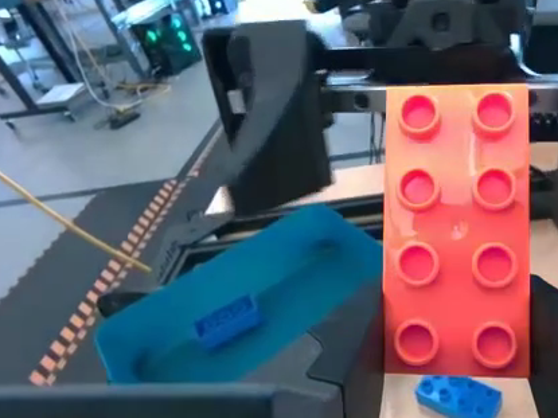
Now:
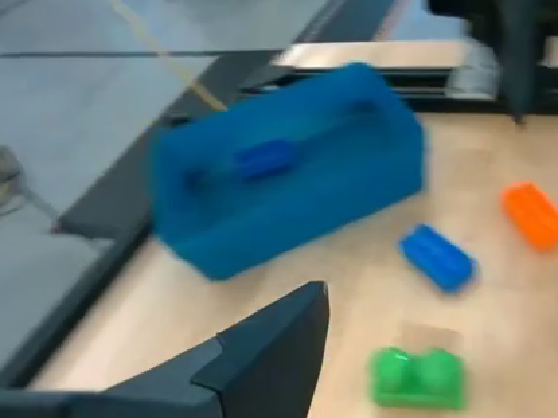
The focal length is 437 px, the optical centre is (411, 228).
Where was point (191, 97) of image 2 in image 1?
[67, 243]
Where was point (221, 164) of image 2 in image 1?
[176, 338]
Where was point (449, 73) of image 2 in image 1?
hidden
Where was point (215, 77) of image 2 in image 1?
[95, 217]
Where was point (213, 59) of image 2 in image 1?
[89, 198]
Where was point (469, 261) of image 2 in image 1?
[493, 393]
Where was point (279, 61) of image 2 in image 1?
[211, 209]
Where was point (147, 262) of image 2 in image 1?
out of view
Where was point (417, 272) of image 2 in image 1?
[441, 417]
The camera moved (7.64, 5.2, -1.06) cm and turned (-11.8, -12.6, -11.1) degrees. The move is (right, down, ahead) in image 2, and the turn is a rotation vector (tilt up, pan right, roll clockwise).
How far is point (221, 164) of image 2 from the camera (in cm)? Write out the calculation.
Match in image 1: (176, 338)
Lens distortion: small
Corrected for the turn = (176, 338) rotated by (11.8, 12.6, 11.1) degrees = (285, 207)
Parallax in x = 285 - 221 = 64 px
Pixels from centre = 285 - 411 = -126 px
Depth = (focal length × move right - pixels from centre × move ahead) / parallax = (437 × 7.64 - (-126) × (-1.06)) / 64 = (3338.68 - 133.56) / 64 = 3205.12 / 64 = 50.1 cm
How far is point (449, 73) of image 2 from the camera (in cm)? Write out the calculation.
Match in image 1: hidden, so can't triangulate
Depth ≈ 54.8 cm
